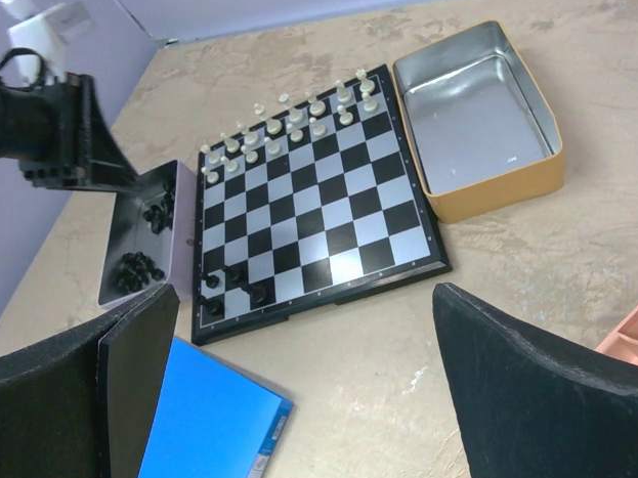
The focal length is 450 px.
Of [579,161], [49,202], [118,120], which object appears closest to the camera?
[579,161]

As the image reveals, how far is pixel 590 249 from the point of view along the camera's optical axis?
358 millimetres

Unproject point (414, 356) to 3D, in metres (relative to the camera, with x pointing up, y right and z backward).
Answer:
(-0.101, 0.081, -0.380)

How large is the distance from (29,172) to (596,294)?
0.49 metres

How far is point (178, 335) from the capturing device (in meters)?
0.51

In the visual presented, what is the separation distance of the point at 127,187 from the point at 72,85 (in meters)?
0.11

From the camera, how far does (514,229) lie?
0.39 meters

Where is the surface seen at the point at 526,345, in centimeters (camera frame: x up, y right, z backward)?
(-2.2, 4.2, -9.1)

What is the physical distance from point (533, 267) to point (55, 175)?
414 millimetres

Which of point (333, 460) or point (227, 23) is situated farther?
point (227, 23)

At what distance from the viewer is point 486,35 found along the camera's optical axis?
1.533ft

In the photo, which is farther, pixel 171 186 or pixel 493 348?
pixel 171 186

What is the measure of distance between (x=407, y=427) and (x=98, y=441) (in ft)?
1.01

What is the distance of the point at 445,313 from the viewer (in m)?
0.14

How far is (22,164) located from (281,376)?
30.7 centimetres

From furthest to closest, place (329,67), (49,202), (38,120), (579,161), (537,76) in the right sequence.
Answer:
(49,202), (329,67), (537,76), (579,161), (38,120)

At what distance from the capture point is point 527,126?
0.43 meters

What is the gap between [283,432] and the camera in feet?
1.31

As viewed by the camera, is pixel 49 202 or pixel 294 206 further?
pixel 49 202

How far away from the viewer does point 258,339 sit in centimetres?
45.7

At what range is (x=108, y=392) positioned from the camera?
0.10m

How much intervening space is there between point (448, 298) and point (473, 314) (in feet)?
0.07

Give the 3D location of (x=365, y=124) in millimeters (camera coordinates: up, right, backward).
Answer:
(130, 52, -507)
